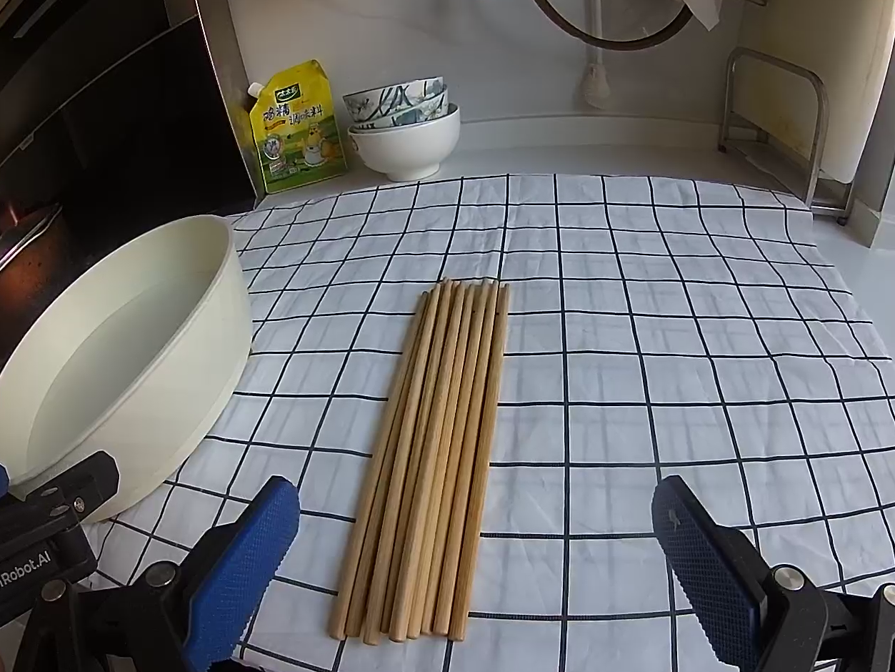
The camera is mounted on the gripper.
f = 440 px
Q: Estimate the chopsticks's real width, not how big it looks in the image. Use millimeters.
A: approximately 61 mm
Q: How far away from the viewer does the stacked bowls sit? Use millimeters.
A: approximately 407 mm
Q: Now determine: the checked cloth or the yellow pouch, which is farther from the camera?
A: the yellow pouch
